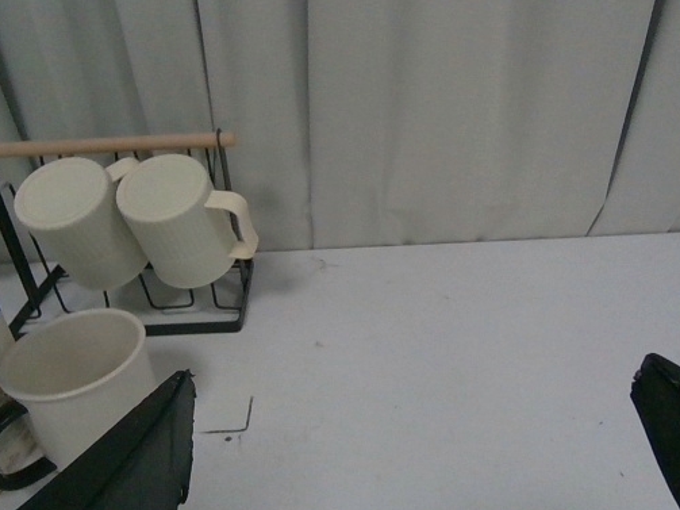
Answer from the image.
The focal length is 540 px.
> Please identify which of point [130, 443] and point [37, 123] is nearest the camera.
Point [130, 443]
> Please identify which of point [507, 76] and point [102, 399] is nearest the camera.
Point [102, 399]
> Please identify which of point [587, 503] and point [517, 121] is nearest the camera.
Point [587, 503]
